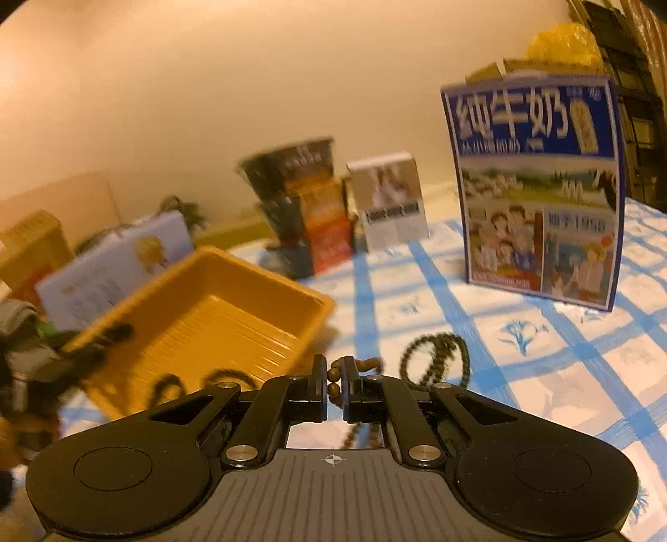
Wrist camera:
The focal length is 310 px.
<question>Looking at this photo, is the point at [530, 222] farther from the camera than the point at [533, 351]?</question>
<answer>Yes.</answer>
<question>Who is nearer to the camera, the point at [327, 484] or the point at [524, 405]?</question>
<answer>Comparing the point at [327, 484] and the point at [524, 405], the smaller distance from the camera belongs to the point at [327, 484].</answer>
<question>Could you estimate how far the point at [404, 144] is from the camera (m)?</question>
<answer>In this image, the depth of the point at [404, 144] is roughly 1.066 m.</answer>
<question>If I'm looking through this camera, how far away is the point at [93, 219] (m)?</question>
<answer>The depth of the point at [93, 219] is 1.070 m.</answer>
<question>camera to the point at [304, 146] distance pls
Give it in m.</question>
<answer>From the lens, the point at [304, 146] is about 0.522 m away.</answer>
